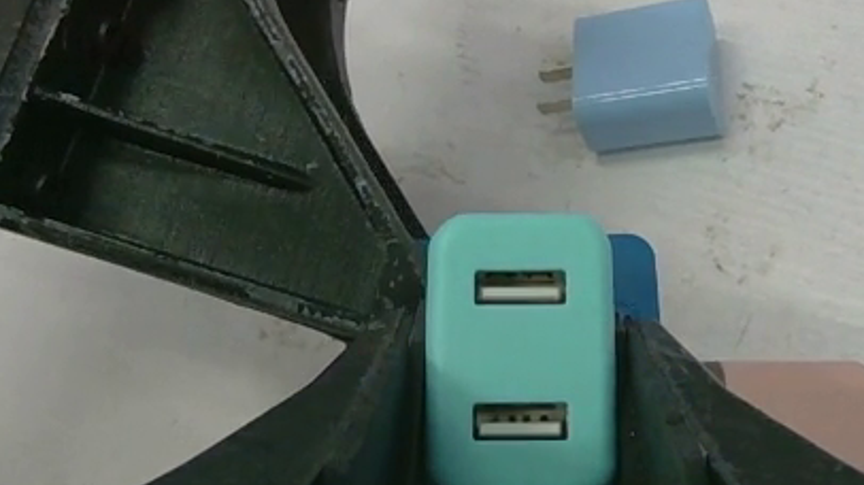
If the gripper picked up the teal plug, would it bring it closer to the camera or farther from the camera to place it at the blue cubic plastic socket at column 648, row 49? farther
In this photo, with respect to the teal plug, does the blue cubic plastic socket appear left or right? right
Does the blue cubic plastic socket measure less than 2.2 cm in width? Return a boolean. false
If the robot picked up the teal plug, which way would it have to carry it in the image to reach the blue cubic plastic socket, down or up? up
